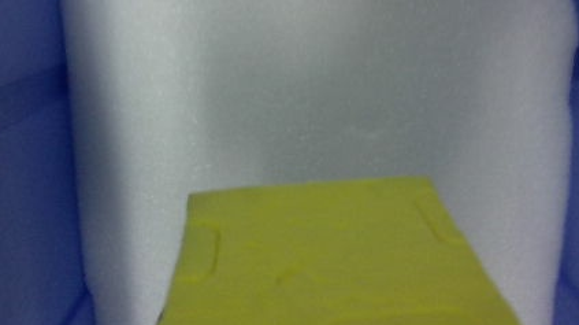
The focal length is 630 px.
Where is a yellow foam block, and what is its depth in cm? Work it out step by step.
Position in the image: (334, 292)
Opposite edges: (170, 292), (497, 292)
Span in pixels = 497 - 170 = 327 px
True span ~ 6.2 cm
Depth = focal length * true span / span in pixels = 630 * 6.2 / 327 = 11.9 cm
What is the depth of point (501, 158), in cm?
21.5
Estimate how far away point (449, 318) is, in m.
0.111
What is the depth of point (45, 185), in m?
0.199
